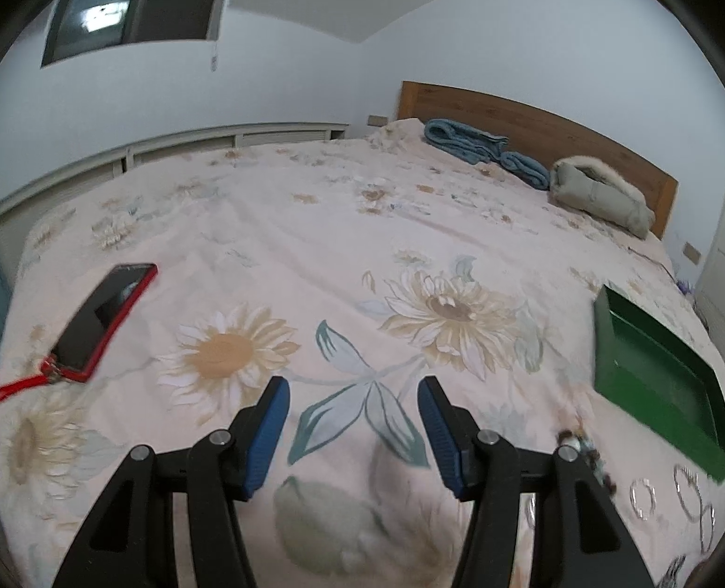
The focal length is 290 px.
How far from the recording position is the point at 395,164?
3.086 ft

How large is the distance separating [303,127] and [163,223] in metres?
1.671

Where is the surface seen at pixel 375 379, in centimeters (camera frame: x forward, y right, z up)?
(17.5, 0.8, -5.4)

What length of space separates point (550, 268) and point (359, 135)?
1.999m

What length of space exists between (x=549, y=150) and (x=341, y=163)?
1263 millimetres

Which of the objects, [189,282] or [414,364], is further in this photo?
[189,282]

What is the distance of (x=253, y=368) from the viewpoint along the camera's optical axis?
167 mm

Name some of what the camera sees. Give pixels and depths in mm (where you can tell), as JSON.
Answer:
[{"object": "wooden headboard", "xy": [545, 126], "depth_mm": 1182}, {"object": "beige coat", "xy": [597, 197]}, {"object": "red-cased phone", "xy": [101, 318]}, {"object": "blue blanket", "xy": [480, 150], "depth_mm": 1195}]

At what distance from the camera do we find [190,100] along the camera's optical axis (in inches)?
39.15

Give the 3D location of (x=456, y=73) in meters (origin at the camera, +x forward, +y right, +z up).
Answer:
(1.347, 0.599, 1.395)

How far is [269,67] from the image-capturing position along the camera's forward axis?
1.221 m

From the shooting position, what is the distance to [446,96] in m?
1.444

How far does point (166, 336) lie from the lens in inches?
6.90

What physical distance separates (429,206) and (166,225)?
46.1cm

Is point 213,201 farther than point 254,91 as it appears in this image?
No

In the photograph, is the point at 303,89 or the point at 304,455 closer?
the point at 304,455

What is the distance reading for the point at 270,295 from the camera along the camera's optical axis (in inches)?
9.09

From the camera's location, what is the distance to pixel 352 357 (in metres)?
0.188
